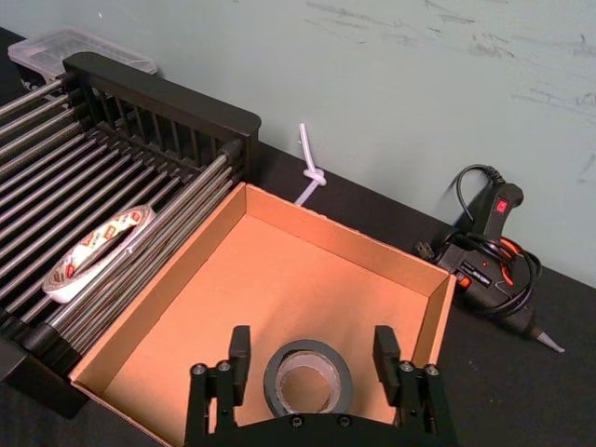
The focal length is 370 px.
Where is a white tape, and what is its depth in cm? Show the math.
Position in the image: (65, 289)
Endpoints: (48, 295), (143, 204)
Apparent size = sqrt((143 - 48)^2 + (295 - 204)^2) = 132 px
True size ≈ 9.2 cm
Distance = focal length * true size / apparent size = 370 * 9.2 / 132 = 25.8 cm
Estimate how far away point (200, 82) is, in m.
0.438
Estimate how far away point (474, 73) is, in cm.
28.5
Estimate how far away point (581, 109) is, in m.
0.266
